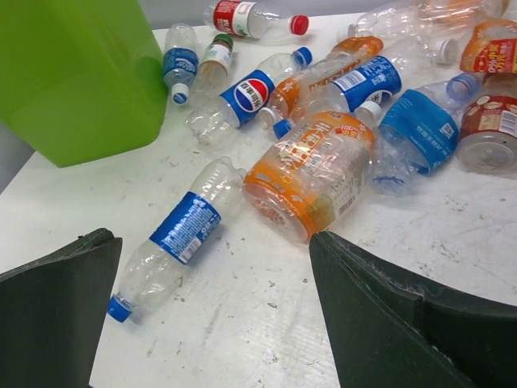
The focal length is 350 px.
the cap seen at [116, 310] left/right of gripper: left
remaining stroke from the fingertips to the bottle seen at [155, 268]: 116 millimeters
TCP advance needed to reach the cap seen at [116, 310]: 72 millimeters
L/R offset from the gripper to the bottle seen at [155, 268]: left by 73 millimeters
